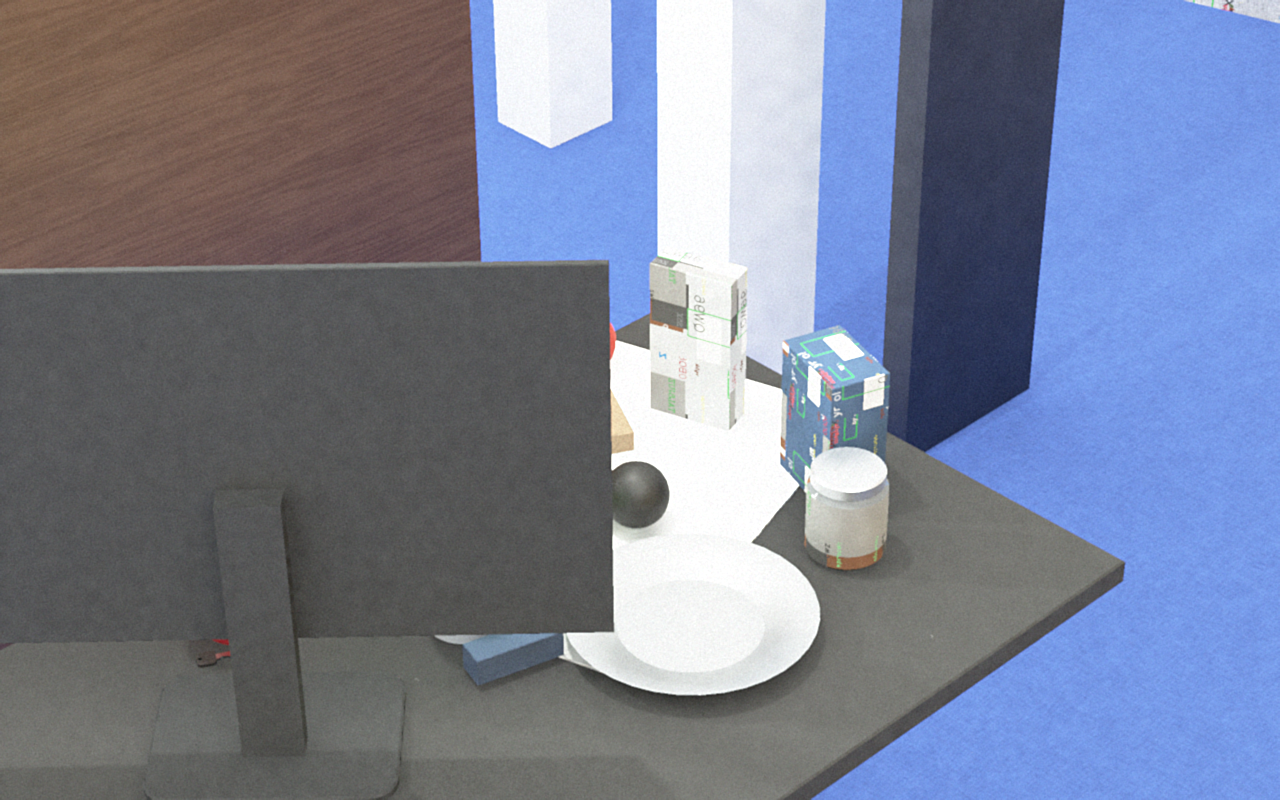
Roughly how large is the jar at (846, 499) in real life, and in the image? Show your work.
Actual span ≈ 11.6 cm
Edges: (844, 569), (849, 447)
Span in the image = sqrt((849 - 844)^2 + (569 - 447)^2) = 122 px
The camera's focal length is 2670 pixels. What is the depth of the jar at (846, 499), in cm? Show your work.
Depth = focal length * actual span / span in the image = 2670 * 11.6 / 122 = 253.9 cm
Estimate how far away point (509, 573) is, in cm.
225.3
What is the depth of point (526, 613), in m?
2.278
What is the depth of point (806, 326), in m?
3.993
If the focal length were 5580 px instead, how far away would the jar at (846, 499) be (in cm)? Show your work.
Depth = focal length * actual span / span in the image = 5580 * 11.6 / 122 = 530.6 cm
